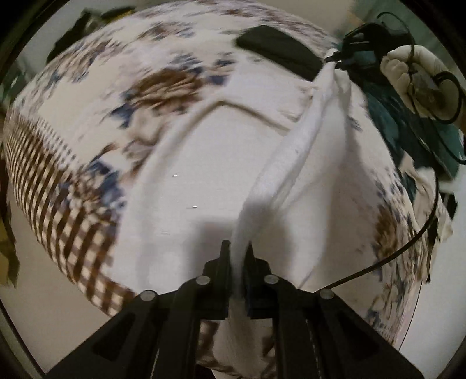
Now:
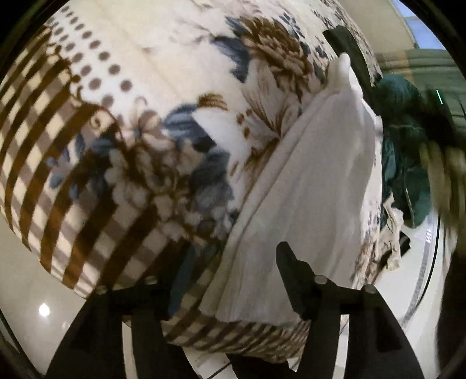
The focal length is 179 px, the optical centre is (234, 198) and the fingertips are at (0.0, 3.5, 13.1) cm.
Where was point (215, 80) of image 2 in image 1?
[110, 136]
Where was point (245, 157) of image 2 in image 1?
[130, 169]
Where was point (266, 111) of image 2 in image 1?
[143, 136]
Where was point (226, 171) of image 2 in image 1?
[116, 181]
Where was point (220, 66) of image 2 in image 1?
[114, 126]
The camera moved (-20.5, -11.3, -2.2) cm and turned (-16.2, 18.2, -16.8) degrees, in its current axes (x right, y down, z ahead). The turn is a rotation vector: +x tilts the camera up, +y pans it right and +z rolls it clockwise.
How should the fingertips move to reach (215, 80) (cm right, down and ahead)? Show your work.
Same point in image 1: (110, 136)
Lens distortion: too large to triangulate
Estimated depth ~ 14.4 cm
Right of the camera ~ -1.9 cm
Down from the camera ~ -11.2 cm
Offset = (right, down, depth) - fingertips = (-1.9, -11.2, 14.4) - (0.0, 3.5, 13.1) = (-1.9, -14.7, 1.3) cm
Would closing now pinch that exact spot? no
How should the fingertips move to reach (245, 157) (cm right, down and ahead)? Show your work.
Same point in image 1: (130, 169)
Lens distortion: too large to triangulate
Estimated depth ~ 17.2 cm
Right of the camera = (x - centre x) * depth / focal length = (245 - 234) * 17.2 / 179 = 1.1 cm
Down from the camera = (y - centre y) * depth / focal length = (157 - 198) * 17.2 / 179 = -3.9 cm
Offset = (right, down, depth) - fingertips = (1.1, -3.9, 17.2) - (0.0, 3.5, 13.1) = (1.1, -7.4, 4.1) cm
Would closing now pinch that exact spot? no
